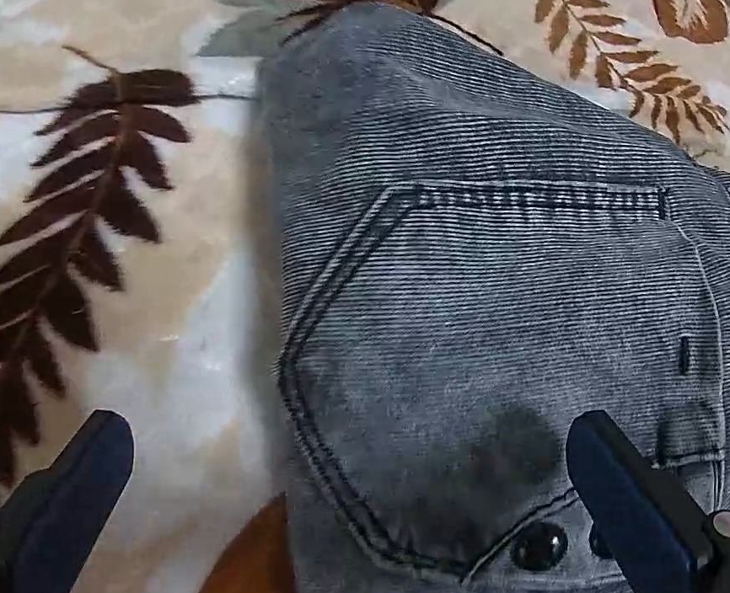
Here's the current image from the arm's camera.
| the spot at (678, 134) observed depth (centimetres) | 25.4 |
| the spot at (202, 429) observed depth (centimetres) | 14.7 |
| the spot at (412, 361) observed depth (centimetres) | 13.1 |
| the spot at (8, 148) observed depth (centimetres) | 15.5 |
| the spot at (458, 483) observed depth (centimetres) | 12.5 |
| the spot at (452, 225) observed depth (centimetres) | 13.9 |
